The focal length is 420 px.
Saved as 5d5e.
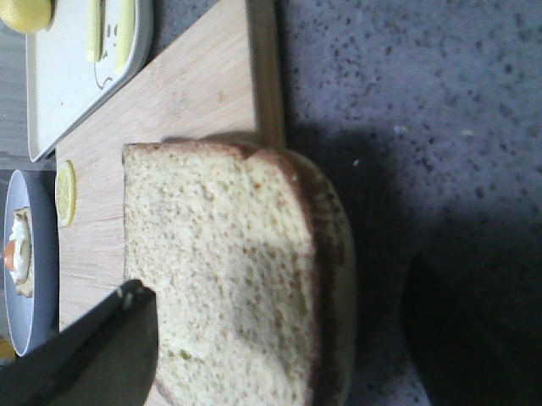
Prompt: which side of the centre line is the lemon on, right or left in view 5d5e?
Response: Left.

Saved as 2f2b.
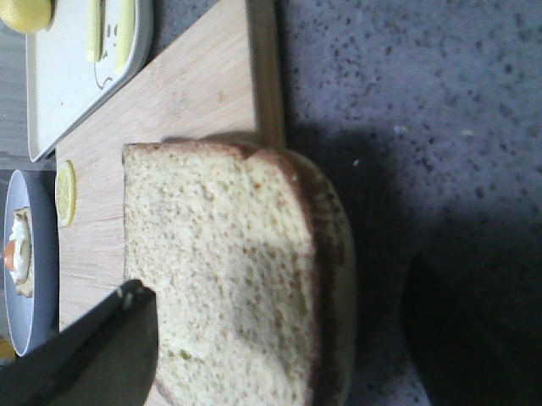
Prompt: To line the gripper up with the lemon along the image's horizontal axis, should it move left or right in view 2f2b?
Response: Left.

